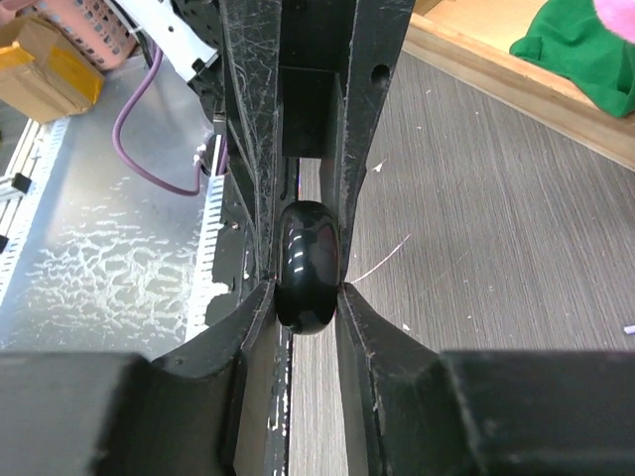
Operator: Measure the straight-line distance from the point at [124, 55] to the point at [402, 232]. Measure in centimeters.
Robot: ~66.0 cm
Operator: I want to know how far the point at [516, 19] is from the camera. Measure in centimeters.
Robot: ~47.3 cm
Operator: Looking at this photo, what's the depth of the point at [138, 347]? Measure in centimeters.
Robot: ~45.7 cm
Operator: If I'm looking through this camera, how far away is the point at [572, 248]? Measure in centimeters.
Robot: ~34.8 cm
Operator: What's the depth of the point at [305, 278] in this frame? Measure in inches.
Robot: ~5.0 in
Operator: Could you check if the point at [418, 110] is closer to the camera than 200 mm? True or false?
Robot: False
